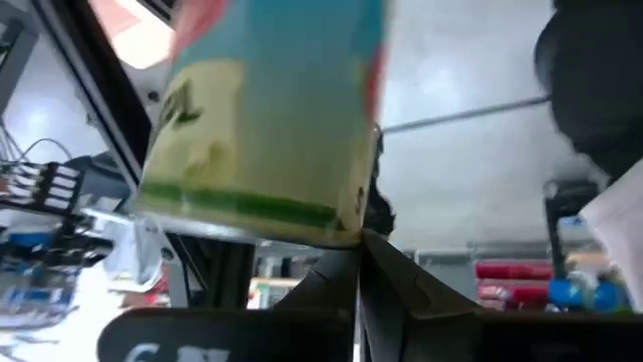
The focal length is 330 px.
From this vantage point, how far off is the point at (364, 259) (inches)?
Estimated at 3.4in.
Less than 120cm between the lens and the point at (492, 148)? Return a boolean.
False
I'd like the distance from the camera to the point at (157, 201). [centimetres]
7.7cm.
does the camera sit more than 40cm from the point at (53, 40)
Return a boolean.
False
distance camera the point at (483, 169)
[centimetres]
I'd estimate 232.0cm.
